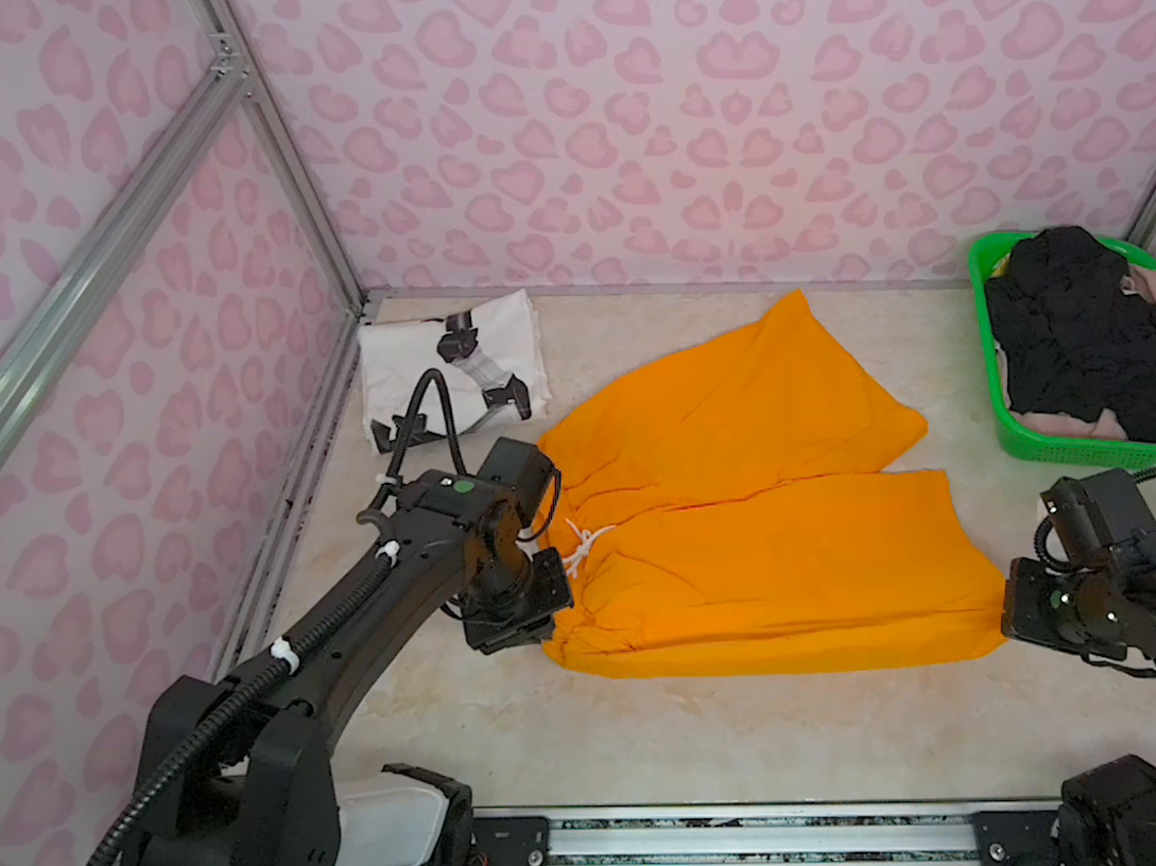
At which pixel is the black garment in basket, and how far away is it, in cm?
(1077, 344), 102.0 cm
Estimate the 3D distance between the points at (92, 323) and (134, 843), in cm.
46.4
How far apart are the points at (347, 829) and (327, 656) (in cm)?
13.4
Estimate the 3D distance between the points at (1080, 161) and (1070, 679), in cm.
67.7
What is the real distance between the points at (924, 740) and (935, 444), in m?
0.383
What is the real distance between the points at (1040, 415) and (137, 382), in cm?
103.7
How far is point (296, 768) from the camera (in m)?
0.402
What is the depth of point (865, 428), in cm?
105.2
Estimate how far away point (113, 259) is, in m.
0.721
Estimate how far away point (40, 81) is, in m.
0.700
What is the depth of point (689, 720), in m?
0.837
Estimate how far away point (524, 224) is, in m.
1.177
